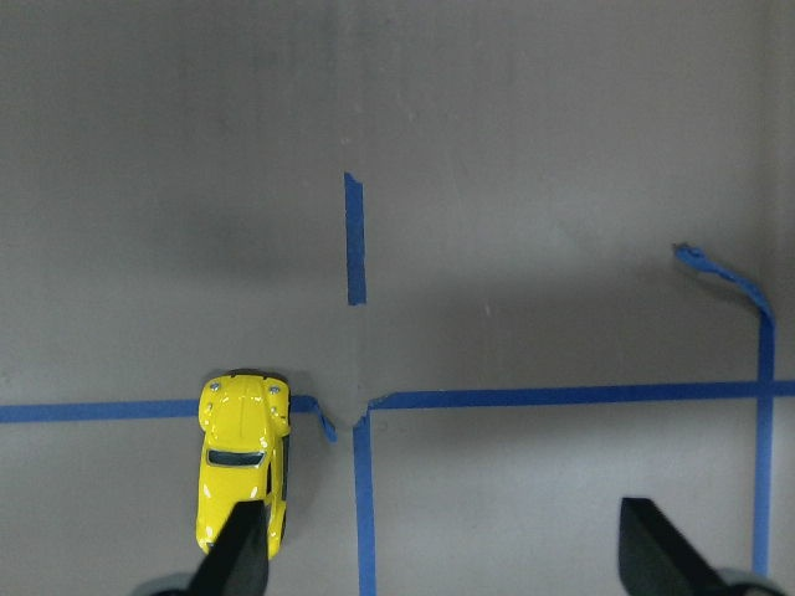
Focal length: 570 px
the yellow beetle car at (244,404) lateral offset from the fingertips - 9.6 cm left
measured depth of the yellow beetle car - 30.7 cm
